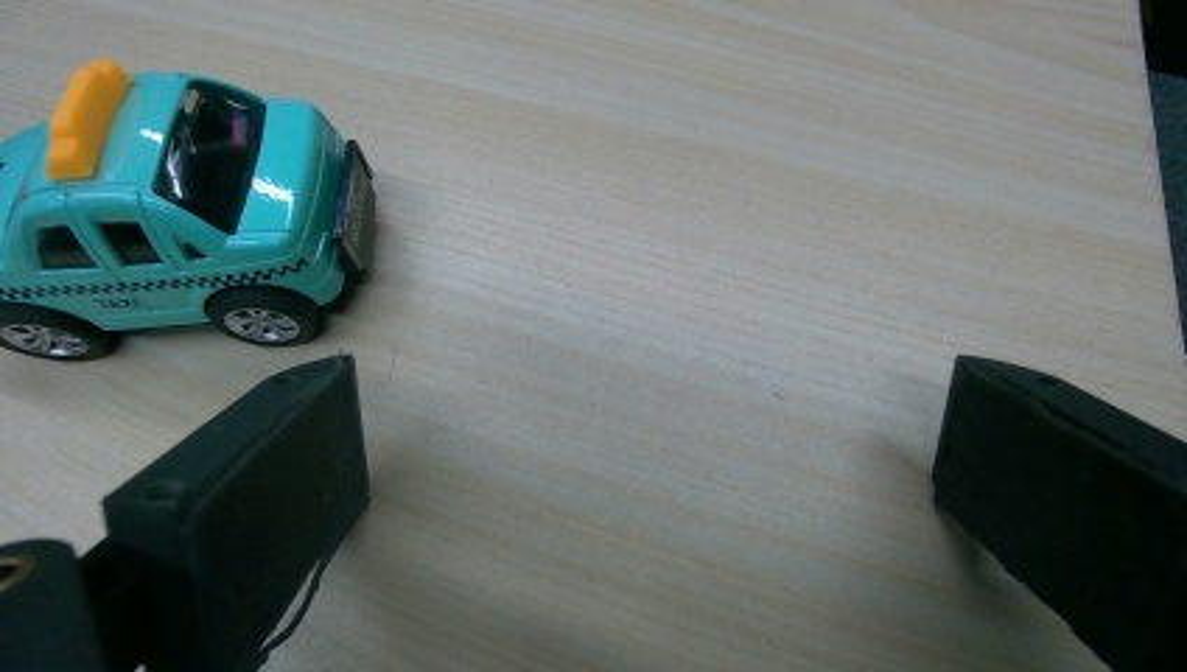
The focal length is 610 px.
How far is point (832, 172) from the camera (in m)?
0.127
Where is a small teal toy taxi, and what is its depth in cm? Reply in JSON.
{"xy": [172, 211], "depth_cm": 8.5}
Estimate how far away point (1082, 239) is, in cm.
11.9
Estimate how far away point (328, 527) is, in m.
0.073
